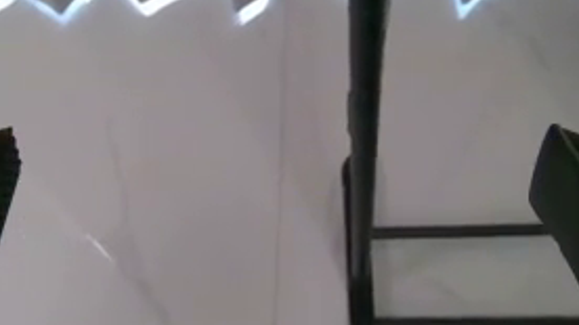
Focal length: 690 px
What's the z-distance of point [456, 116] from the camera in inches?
Looks like 45.3 inches.
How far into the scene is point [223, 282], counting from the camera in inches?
Approximately 41.6 inches.
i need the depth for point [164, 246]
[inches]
Its depth is about 42.6 inches.
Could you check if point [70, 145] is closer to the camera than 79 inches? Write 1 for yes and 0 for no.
1
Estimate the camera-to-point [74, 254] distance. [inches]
The camera is 42.5 inches from point [74, 254].
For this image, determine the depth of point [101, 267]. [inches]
I'd say 42.2 inches.
